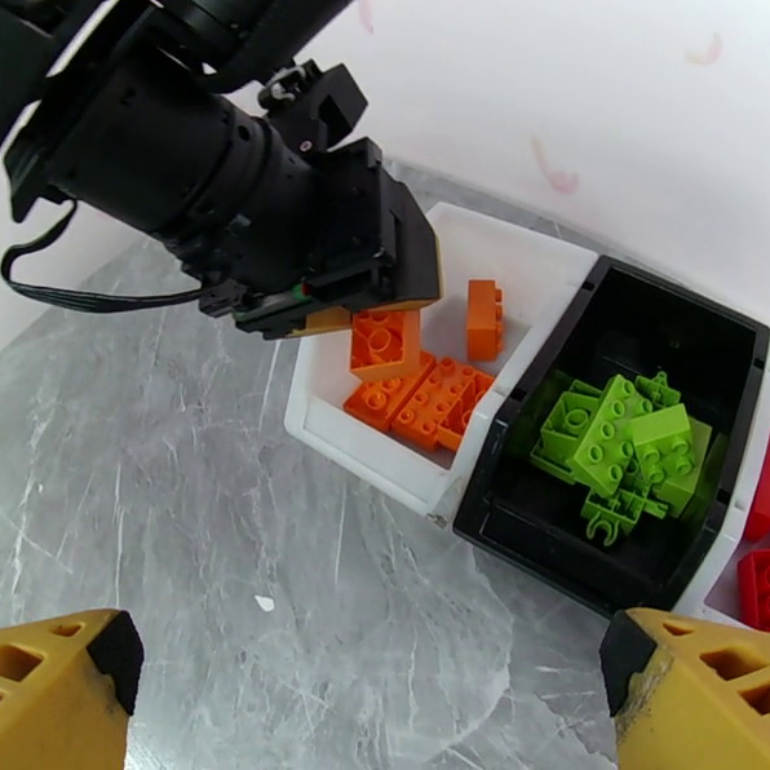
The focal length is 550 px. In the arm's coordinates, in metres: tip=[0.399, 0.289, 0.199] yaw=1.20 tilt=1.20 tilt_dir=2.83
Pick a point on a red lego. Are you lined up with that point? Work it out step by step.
Red lego: at (766, 507)
Spot straight below the gripper: (425, 725)
Gap right in the picture ≈ 0.196 m
Gap up in the picture ≈ 0.074 m
Picture right, in the arm's axes = (cos(yaw), sin(yaw)) = (cos(1.20), sin(1.20)) = (0.362, 0.932)
Picture up, in the arm's axes = (-sin(yaw), cos(yaw)) = (-0.932, 0.362)
Move = gap right × picture right + gap up × picture up = 0.196 × (0.362, 0.932) + 0.074 × (-0.932, 0.362) = (0.002, 0.209) m
Target = tip + move = (0.399, 0.289) + (0.002, 0.209) = (0.401, 0.498) m
Distance to move = √(0.002² + 0.209²) = 0.209 m
Lined up (within 0.02 m)? 0.209 ≥ 0.02, so no
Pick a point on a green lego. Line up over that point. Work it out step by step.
Green lego: at (598, 463)
Spot straight below the gripper: (425, 725)
Gap right in the picture ≈ 0.096 m
Gap up in the picture ≈ 0.114 m
Picture right, in the arm's axes = (cos(yaw), sin(yaw)) = (cos(1.20), sin(1.20)) = (0.362, 0.932)
Picture up, in the arm's axes = (-sin(yaw), cos(yaw)) = (-0.932, 0.362)
Move = gap right × picture right + gap up × picture up = 0.096 × (0.362, 0.932) + 0.114 × (-0.932, 0.362) = (-0.071, 0.131) m
Target = tip + move = (0.399, 0.289) + (-0.071, 0.131) = (0.328, 0.420) m
Distance to move = √((-0.071)² + 0.131²) = 0.149 m
Lined up before moving (within 0.02 m)? 0.149 ≥ 0.02, so no
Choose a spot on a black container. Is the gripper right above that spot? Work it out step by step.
Black container: at (631, 323)
Spot straight below the gripper: (425, 725)
Gap right in the picture ≈ 0.146 m
Gap up in the picture ≈ 0.208 m
Picture right, in the arm's axes = (cos(yaw), sin(yaw)) = (cos(1.20), sin(1.20)) = (0.362, 0.932)
Picture up, in the arm's axes = (-sin(yaw), cos(yaw)) = (-0.932, 0.362)
Move = gap right × picture right + gap up × picture up = 0.146 × (0.362, 0.932) + 0.208 × (-0.932, 0.362) = (-0.141, 0.211) m
Target = tip + move = (0.399, 0.289) + (-0.141, 0.211) = (0.258, 0.500) m
Distance to move = √((-0.141)² + 0.211²) = 0.254 m
Lined up (within 0.02 m)? 0.254 ≥ 0.02, so no
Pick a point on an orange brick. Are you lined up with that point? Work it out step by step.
Orange brick: at (483, 293)
Spot straight below the gripper: (425, 725)
Gap right in the picture ≈ 0.058 m
Gap up in the picture ≈ 0.261 m
Picture right, in the arm's axes = (cos(yaw), sin(yaw)) = (cos(1.20), sin(1.20)) = (0.362, 0.932)
Picture up, in the arm's axes = (-sin(yaw), cos(yaw)) = (-0.932, 0.362)
Move = gap right × picture right + gap up × picture up = 0.058 × (0.362, 0.932) + 0.261 × (-0.932, 0.362) = (-0.222, 0.149) m
Target = tip + move = (0.399, 0.289) + (-0.222, 0.149) = (0.177, 0.438) m
Distance to move = √((-0.222)² + 0.149²) = 0.267 m
Lined up (within 0.02 m)? 0.267 ≥ 0.02, so no
